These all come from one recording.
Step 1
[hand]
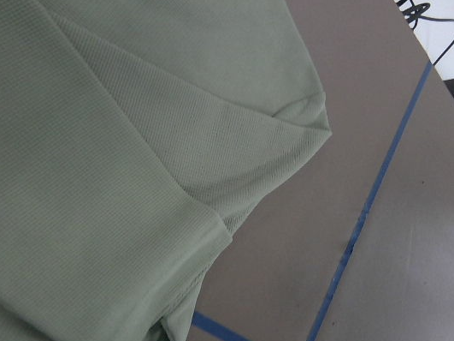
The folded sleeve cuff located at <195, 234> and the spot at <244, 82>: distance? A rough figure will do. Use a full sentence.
The straight-line distance between the folded sleeve cuff located at <195, 234> and the spot at <244, 82> is 13 cm.
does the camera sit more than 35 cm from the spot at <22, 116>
No
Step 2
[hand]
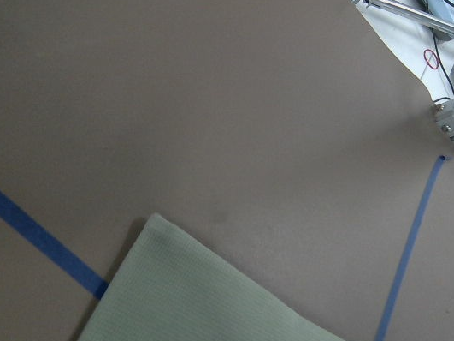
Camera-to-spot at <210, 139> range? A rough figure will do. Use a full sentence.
Along the camera's viewing axis, the spot at <210, 139> is 30 cm out.
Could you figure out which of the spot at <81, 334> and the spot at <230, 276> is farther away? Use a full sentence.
In this photo, of the spot at <81, 334> and the spot at <230, 276>, the more distant one is the spot at <230, 276>.
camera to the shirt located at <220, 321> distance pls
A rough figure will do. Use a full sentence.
From where the picture was taken, the shirt located at <220, 321> is about 26 cm away.
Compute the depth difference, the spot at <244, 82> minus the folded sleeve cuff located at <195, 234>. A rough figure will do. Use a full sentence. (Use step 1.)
The camera's distance to the spot at <244, 82> is greater than its distance to the folded sleeve cuff located at <195, 234> by 4 cm.
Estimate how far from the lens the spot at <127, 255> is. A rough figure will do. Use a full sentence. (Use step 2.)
The estimated depth of the spot at <127, 255> from the camera is 24 cm.
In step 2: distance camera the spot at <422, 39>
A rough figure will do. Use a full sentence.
The z-distance from the camera to the spot at <422, 39> is 73 cm.
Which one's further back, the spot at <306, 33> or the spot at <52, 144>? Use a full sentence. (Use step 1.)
Seen from the camera, of the spot at <306, 33> and the spot at <52, 144> the further one is the spot at <306, 33>.
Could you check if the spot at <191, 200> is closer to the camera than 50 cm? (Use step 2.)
Yes
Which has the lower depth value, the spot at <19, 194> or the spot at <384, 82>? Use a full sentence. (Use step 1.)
Of the spot at <19, 194> and the spot at <384, 82>, nearest the camera position is the spot at <19, 194>.
